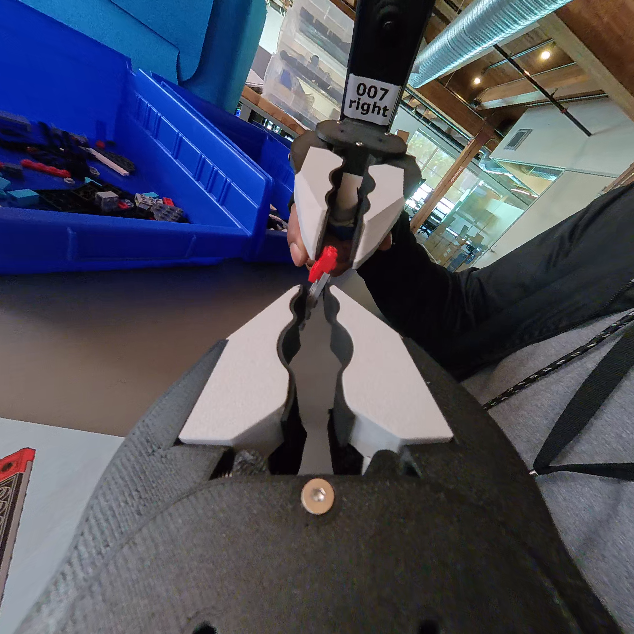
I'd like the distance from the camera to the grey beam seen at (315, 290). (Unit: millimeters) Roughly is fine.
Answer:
142 mm
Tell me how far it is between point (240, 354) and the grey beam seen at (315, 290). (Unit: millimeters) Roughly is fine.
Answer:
65 mm
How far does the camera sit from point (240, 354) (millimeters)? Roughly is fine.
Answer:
89 mm
